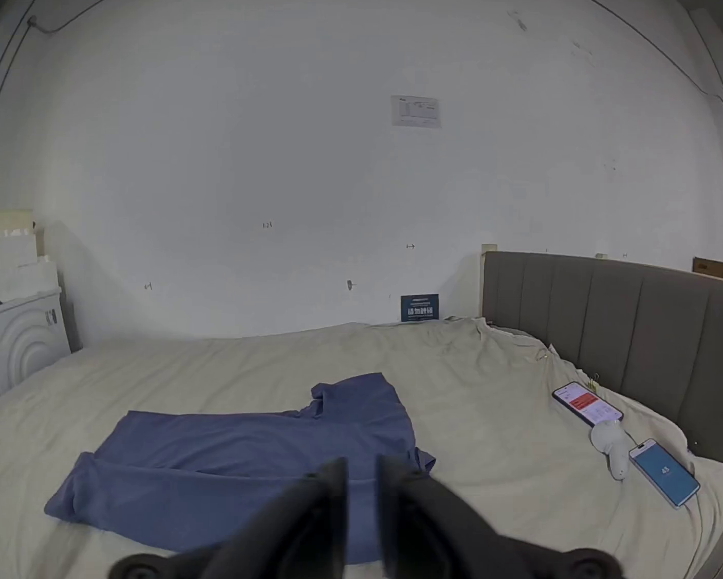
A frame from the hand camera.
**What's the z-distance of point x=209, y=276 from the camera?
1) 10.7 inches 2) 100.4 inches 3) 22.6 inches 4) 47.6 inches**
4

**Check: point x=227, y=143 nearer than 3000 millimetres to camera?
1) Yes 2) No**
1

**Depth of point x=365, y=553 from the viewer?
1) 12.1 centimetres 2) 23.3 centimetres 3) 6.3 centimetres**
2

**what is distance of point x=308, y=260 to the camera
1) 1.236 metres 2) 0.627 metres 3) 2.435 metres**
1

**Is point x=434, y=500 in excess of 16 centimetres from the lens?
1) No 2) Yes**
1

